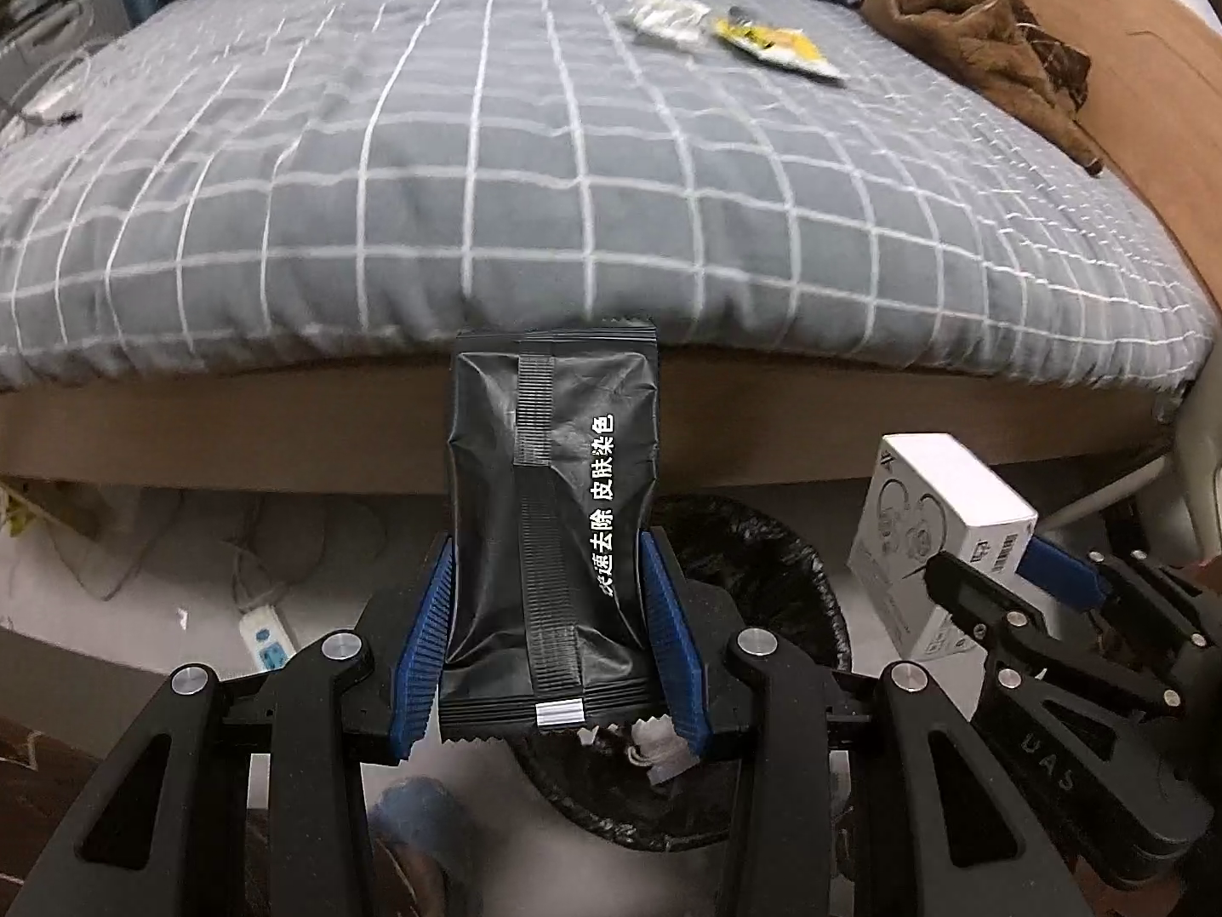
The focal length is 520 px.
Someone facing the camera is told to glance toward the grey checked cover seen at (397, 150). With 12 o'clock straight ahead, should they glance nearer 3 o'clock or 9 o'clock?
3 o'clock
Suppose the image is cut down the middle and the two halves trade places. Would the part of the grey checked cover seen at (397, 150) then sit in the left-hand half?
no
